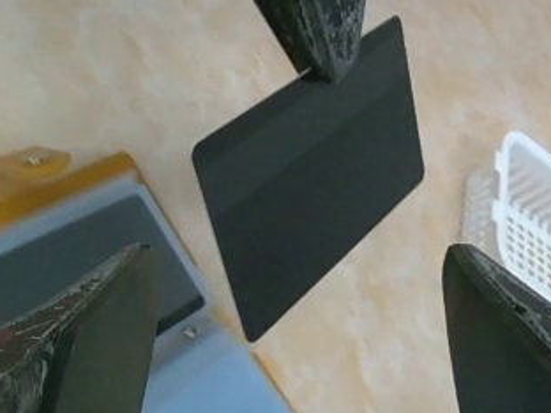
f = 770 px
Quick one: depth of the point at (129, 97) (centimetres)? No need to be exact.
34 cm.
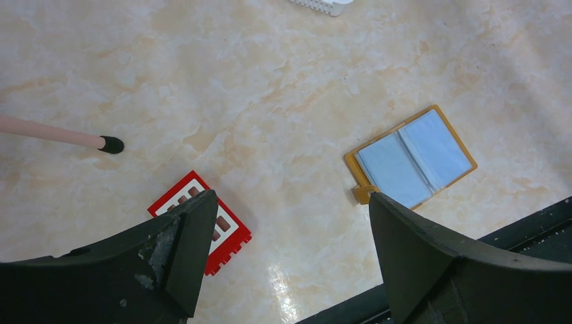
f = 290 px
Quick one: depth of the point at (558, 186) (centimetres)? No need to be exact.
41 cm.
